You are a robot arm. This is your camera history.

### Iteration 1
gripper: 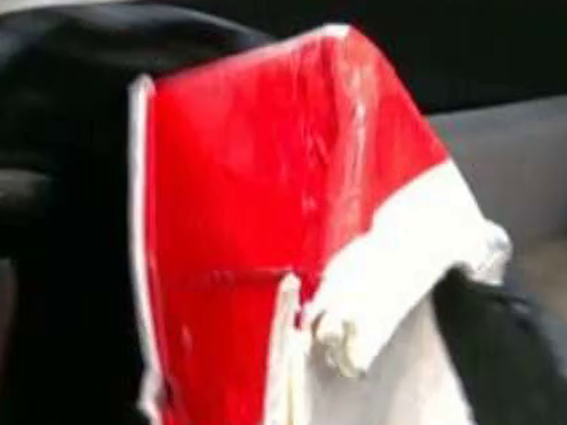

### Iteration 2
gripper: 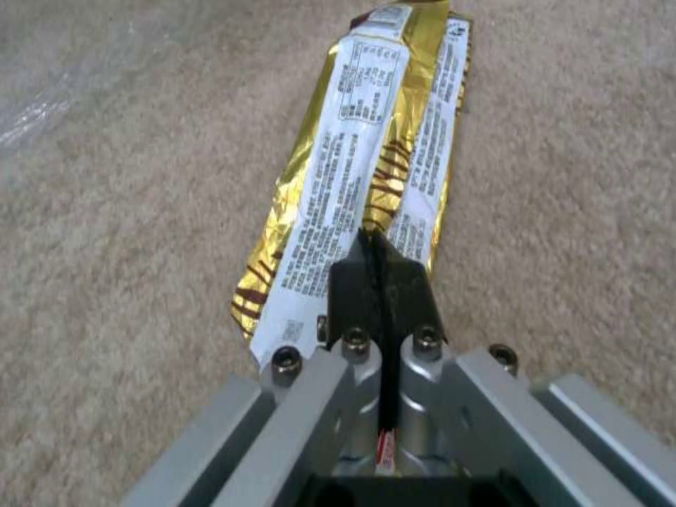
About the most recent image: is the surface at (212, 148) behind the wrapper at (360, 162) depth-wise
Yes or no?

yes

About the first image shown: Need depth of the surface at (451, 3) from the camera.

Depth: 33.7 inches.

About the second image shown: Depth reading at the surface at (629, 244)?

Maybe 5.0 inches.

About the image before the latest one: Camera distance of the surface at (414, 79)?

Roughly 34.0 inches.

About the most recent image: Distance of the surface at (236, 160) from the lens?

Close to 6.6 inches.

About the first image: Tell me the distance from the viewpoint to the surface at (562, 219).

I'd say 44.8 inches.

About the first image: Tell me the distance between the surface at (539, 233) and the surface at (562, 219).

Best guess: 2.0 inches.

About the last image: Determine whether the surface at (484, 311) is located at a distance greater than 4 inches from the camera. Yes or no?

yes

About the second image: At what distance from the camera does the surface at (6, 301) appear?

Looks like 5.9 inches.

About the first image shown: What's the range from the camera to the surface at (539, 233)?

It's roughly 43.9 inches from the lens.

